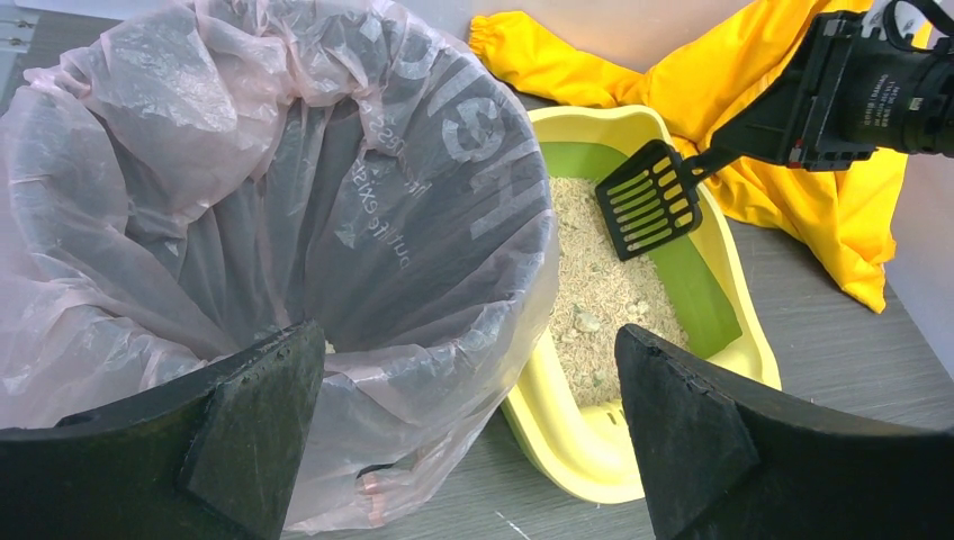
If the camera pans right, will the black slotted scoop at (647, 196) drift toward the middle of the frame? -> Yes
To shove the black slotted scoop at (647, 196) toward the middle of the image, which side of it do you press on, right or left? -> Right
